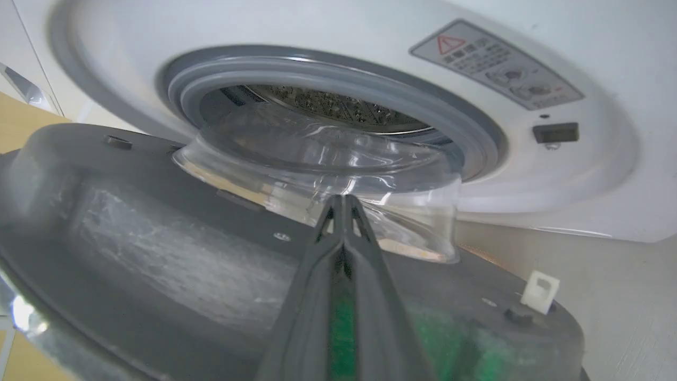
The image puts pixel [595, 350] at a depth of 435 millimetres.
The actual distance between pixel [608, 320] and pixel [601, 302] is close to 30 millimetres.
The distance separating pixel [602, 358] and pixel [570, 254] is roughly 179 millimetres.
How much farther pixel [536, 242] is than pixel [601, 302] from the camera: 90 millimetres.
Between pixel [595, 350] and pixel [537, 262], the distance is 167 millimetres.
